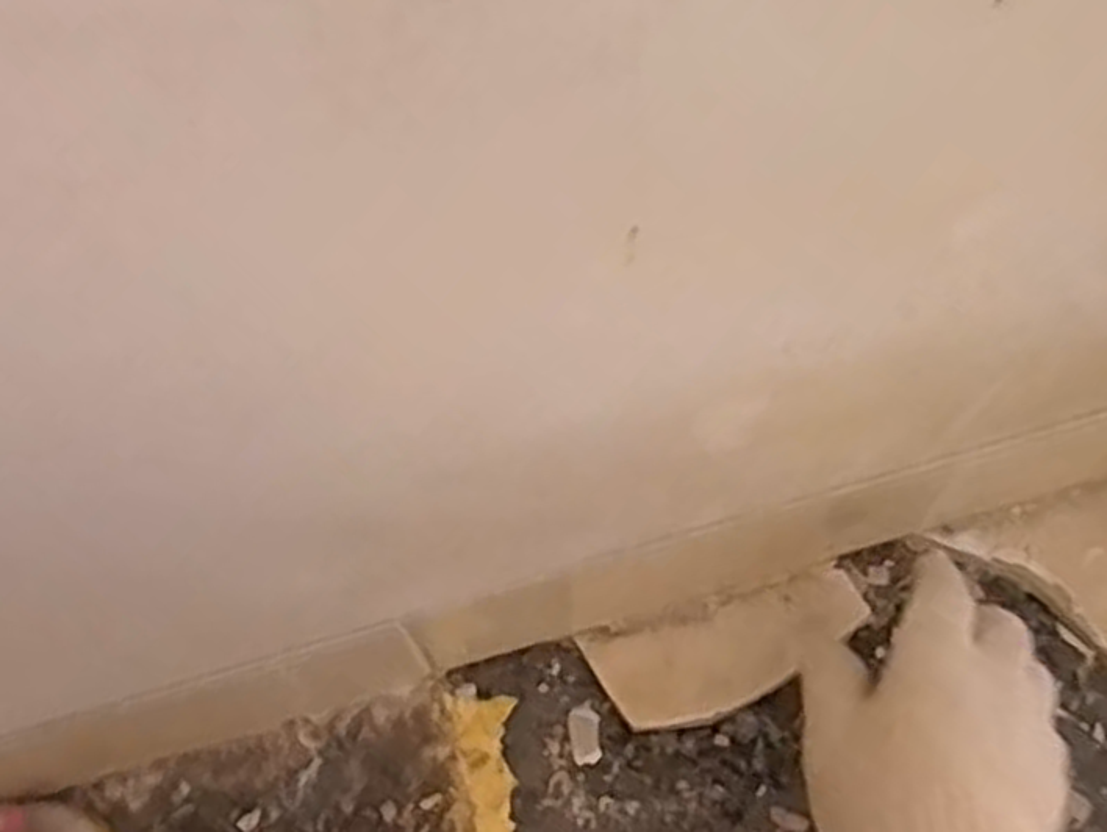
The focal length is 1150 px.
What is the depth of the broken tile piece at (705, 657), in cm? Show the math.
Opposite edges: (602, 687), (869, 611)
Real size ≈ 13.8 cm
Size in pixels = √((869 - 602)² + (687 - 611)²) = 278 px
Distance from the camera = focal length × real size / size in pixels = 1150 × 13.8 / 278 = 57.1 cm
